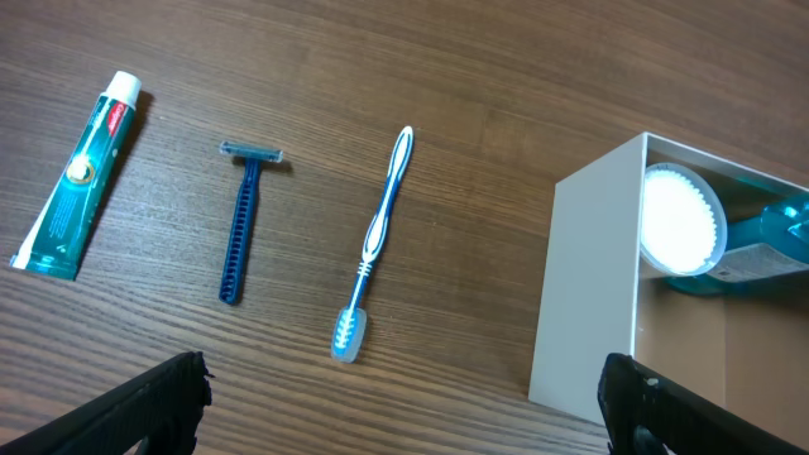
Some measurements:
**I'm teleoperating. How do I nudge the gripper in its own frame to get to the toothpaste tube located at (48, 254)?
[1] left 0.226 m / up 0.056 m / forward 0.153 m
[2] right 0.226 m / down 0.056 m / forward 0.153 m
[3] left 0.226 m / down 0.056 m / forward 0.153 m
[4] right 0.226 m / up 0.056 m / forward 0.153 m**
3

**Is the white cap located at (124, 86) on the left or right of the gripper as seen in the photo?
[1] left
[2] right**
1

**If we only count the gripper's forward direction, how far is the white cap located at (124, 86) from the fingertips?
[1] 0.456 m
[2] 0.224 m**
2

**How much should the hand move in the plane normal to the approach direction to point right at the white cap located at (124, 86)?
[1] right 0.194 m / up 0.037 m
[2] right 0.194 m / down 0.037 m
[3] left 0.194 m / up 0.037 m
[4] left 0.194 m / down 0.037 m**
3

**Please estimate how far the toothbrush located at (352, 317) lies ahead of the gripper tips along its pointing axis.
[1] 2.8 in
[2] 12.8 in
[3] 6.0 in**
3

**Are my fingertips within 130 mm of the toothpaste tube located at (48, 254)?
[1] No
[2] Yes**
1

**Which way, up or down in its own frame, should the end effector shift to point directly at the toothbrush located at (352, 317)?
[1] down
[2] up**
1

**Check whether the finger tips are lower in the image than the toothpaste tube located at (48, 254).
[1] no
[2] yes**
2

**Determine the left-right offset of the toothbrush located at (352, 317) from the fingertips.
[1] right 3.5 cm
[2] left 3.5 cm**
2

